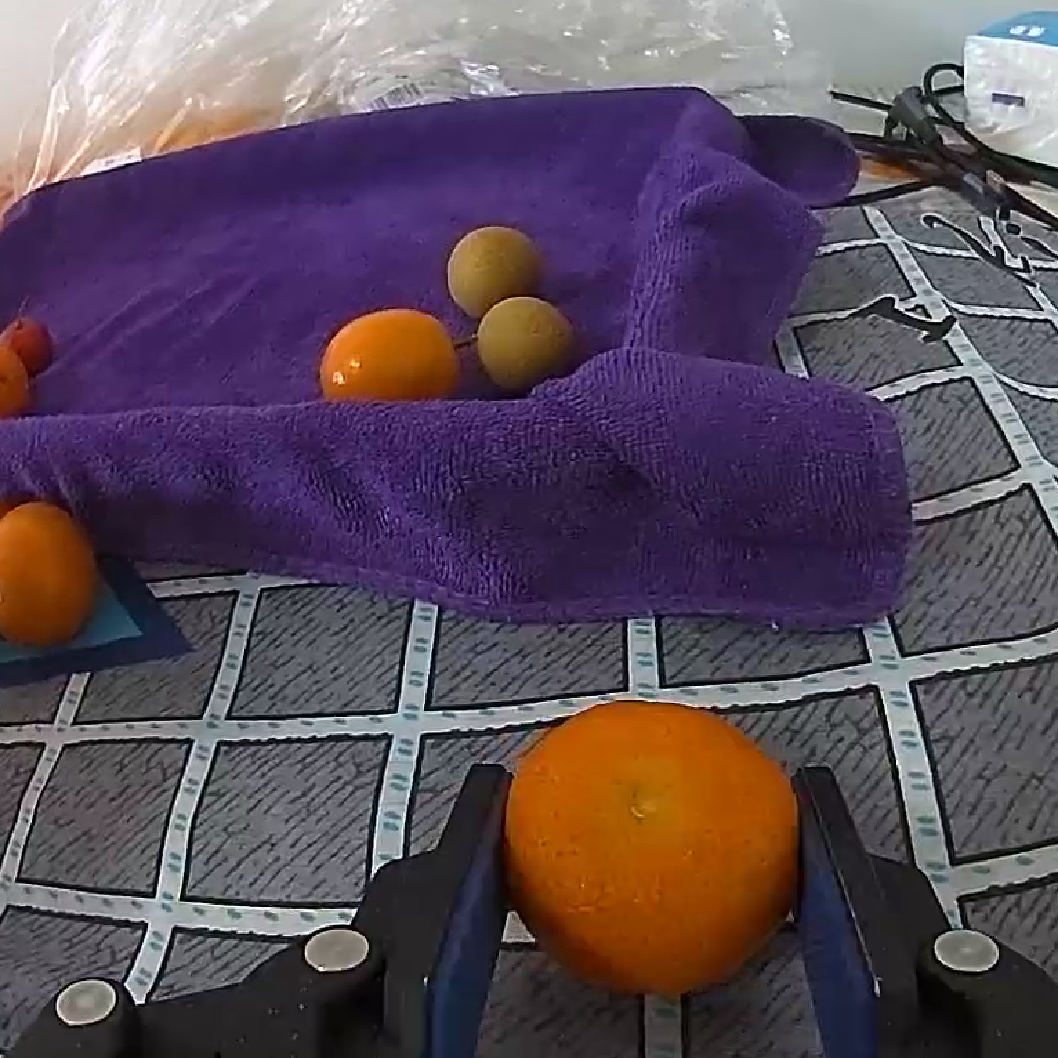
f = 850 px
Which vertical direction in the frame gets the purple towel at (x=669, y=477) over to the orange fruit at (x=645, y=819)?
Answer:
down
Does the width of the orange fruit at (x=645, y=819) fall short of 6.8 centimetres? True or false?
Answer:
true
To get the orange fruit at (x=645, y=819) over to the purple towel at (x=669, y=477), would it have to move closer to the camera or farther from the camera?
Answer:
farther
